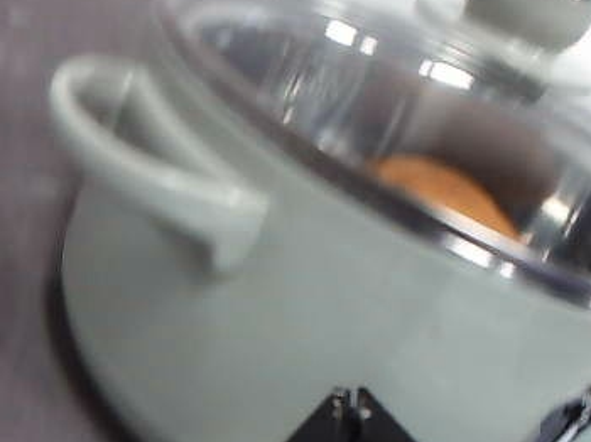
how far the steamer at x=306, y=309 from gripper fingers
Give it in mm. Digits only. 77
